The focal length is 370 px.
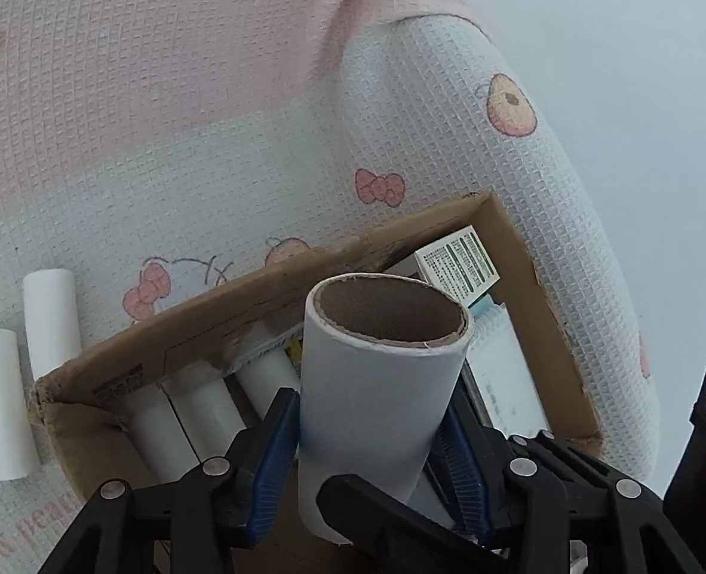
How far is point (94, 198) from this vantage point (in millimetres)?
247

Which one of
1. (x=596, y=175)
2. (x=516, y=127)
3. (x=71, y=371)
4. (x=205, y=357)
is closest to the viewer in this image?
(x=71, y=371)

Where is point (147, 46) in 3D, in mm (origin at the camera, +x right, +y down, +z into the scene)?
(-171, -197, 217)

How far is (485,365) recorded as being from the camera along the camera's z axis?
0.742ft

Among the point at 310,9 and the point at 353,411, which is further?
the point at 310,9

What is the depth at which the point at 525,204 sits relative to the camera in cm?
25.5

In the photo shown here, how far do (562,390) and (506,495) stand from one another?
0.241 metres

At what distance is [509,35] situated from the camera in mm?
296

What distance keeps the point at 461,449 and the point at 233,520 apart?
59mm

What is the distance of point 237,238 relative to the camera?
0.328 meters

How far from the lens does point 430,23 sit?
24.4cm

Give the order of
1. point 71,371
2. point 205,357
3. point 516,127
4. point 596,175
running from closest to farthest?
point 71,371 < point 205,357 < point 516,127 < point 596,175

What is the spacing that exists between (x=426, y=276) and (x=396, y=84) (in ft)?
0.600

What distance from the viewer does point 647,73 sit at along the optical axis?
0.750 feet

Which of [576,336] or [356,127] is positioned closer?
[576,336]

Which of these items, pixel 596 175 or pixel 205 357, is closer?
pixel 205 357

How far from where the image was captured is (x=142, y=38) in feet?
0.684

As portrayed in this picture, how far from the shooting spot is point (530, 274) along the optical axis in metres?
0.254

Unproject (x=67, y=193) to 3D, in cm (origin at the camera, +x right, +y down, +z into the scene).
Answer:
(-23.8, -8.0, 22.9)

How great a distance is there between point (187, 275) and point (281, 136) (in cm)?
16.9

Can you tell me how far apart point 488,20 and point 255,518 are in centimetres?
44.6

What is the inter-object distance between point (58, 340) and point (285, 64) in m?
0.301

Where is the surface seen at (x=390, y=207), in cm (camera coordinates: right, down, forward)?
(3.4, -7.3, 33.3)
